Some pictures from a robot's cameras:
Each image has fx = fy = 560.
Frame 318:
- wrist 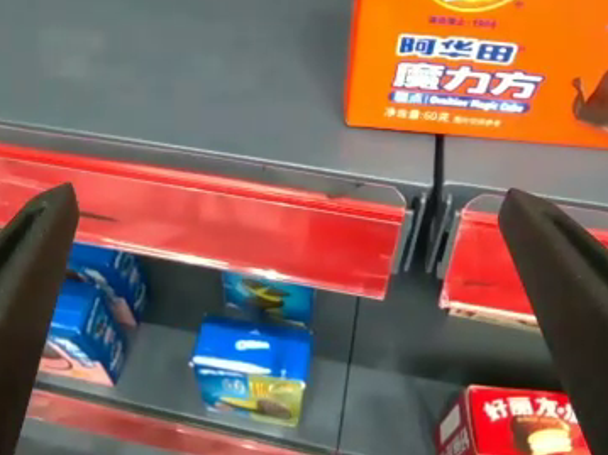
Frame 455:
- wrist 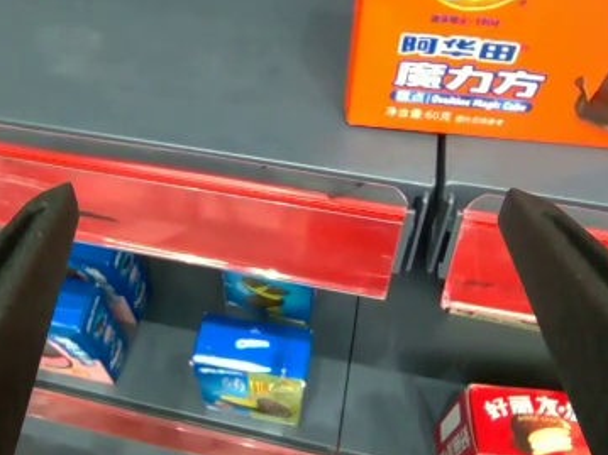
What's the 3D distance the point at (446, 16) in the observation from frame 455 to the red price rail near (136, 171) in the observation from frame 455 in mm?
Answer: I'd say 126 millimetres.
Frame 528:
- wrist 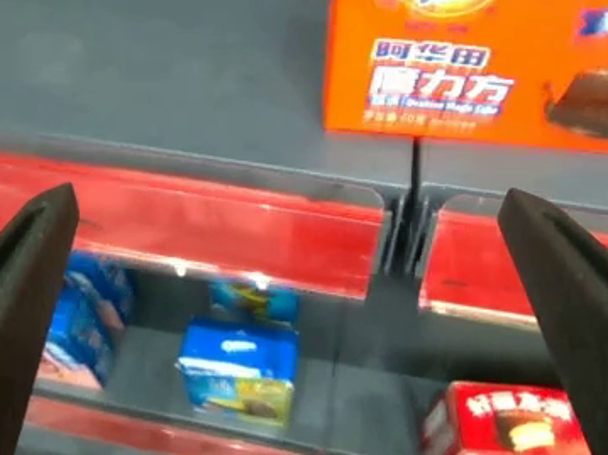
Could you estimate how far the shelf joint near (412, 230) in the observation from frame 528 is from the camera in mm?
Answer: The camera is 227 millimetres from the shelf joint near (412, 230) in the observation from frame 528.
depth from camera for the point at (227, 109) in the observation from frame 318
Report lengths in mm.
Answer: The point at (227, 109) in the observation from frame 318 sits about 236 millimetres away.
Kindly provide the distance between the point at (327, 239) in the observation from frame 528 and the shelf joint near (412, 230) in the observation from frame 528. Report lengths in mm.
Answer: About 34 millimetres.
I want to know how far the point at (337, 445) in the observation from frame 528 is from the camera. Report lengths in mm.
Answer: About 570 millimetres from the camera.
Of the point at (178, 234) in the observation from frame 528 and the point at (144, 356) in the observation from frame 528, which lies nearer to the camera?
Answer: The point at (178, 234) in the observation from frame 528 is nearer the lens.
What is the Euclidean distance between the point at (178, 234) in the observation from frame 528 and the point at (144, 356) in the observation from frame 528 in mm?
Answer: Around 411 millimetres, point to point.
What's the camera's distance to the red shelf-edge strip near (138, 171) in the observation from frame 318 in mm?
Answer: Estimated at 217 millimetres.
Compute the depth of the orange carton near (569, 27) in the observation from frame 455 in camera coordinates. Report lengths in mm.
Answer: About 183 millimetres.
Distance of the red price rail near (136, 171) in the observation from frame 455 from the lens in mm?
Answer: Depth: 215 millimetres.
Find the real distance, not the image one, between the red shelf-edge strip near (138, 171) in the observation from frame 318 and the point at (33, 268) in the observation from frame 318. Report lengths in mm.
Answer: roughly 128 millimetres
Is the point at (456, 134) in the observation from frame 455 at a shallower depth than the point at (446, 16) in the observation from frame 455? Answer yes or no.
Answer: No.
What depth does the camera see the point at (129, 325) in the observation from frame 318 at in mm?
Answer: It's about 594 millimetres away.
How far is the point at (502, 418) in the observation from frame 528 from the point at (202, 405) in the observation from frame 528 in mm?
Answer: Approximately 275 millimetres.
